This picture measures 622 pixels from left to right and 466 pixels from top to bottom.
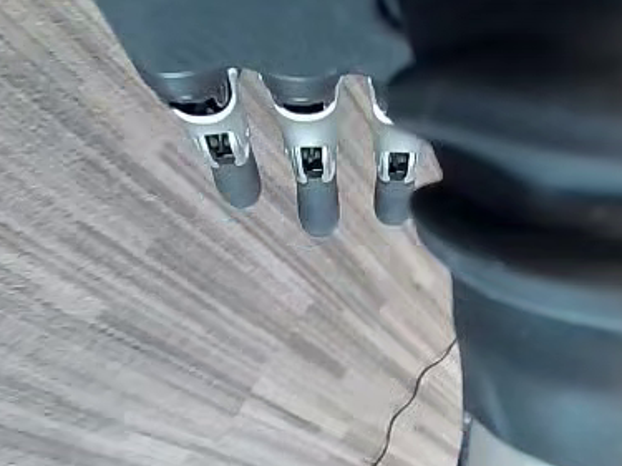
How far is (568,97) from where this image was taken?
61 mm

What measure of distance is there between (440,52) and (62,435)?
0.746 m

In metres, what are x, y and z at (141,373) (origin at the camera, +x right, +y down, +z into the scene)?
(-0.234, 0.200, 0.721)

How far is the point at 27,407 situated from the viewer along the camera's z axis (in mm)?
641

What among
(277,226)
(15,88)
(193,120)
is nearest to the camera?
(193,120)

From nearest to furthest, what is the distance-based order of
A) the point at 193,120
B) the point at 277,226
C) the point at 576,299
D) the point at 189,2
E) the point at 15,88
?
the point at 576,299
the point at 189,2
the point at 193,120
the point at 15,88
the point at 277,226

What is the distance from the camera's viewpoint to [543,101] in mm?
63

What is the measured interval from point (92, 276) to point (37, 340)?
9.6 centimetres

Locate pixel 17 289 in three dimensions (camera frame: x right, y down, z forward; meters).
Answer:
(-0.326, 0.067, 0.609)

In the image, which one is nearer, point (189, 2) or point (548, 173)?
point (548, 173)

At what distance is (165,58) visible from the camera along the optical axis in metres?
0.113

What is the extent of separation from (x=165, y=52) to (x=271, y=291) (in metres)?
0.716

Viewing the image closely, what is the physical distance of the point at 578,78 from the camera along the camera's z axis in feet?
0.200

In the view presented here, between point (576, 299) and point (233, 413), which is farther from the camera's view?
point (233, 413)

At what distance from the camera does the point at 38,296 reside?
0.623 m

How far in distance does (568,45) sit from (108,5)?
0.081 meters

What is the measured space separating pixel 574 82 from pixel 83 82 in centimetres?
62.4

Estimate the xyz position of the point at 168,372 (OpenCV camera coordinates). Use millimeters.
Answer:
(-205, 205, 743)

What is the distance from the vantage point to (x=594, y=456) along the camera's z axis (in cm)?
6.5

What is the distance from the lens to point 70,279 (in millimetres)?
639

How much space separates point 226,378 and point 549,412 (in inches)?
30.70

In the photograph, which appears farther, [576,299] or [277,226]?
[277,226]

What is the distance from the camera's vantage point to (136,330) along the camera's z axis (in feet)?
2.306
